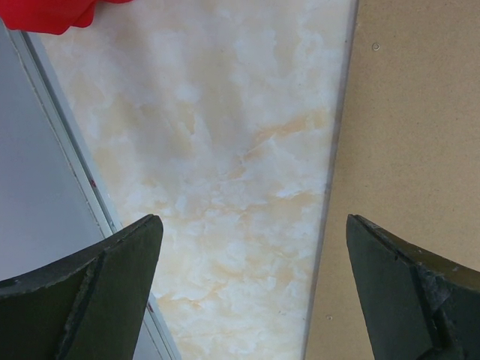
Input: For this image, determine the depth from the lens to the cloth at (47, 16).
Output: 0.166 metres.
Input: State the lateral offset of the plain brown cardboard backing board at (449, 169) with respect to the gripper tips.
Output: 0.124 metres right.
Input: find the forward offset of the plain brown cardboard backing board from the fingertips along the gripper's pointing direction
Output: 0.055 metres.
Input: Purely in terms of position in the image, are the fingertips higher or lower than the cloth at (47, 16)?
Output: Lower.
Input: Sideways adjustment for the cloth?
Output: 0.107 metres left.
